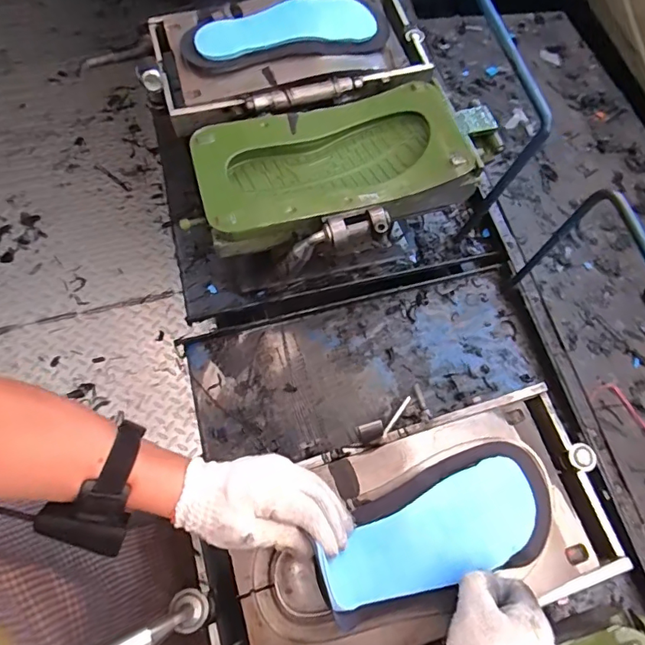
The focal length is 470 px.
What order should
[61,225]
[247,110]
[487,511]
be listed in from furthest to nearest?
1. [61,225]
2. [247,110]
3. [487,511]

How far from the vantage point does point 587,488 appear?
0.48 m

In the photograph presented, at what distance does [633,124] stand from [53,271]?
5.069ft

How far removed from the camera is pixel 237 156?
0.60 metres

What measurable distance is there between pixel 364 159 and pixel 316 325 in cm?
24.1

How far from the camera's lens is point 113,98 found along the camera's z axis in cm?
160.7

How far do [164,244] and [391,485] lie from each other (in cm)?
119.2

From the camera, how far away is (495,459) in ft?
1.51

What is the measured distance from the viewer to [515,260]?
73.6 cm

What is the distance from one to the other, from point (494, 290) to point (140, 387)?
1.00m

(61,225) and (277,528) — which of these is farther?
(61,225)

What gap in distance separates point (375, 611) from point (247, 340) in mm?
381

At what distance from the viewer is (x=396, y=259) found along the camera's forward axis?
0.72 metres

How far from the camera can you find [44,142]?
5.099ft

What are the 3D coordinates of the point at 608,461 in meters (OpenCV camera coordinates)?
(0.391, 0.190, 0.641)

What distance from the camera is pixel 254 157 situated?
0.62m

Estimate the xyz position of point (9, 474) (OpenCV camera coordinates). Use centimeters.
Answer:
(-22.2, 10.8, 34.9)

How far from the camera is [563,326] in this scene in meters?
0.77

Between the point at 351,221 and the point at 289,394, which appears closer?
the point at 351,221

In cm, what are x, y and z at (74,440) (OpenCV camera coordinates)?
(-19.0, 9.0, 37.3)

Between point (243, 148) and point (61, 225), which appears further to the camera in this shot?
point (61, 225)

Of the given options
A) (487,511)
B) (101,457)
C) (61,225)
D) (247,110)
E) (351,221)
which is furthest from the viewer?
(61,225)

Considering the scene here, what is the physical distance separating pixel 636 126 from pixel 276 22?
81.5 cm
